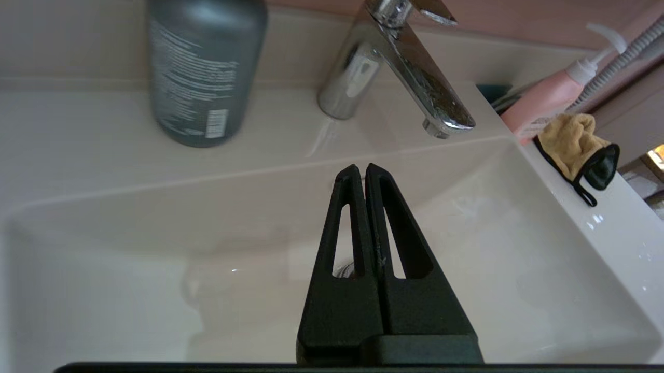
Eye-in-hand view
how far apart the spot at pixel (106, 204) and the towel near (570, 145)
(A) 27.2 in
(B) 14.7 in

A

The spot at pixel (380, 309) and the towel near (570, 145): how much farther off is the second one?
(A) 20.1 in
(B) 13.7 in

A

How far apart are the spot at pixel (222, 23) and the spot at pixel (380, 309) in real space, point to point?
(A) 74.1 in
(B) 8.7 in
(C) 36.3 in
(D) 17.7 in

B

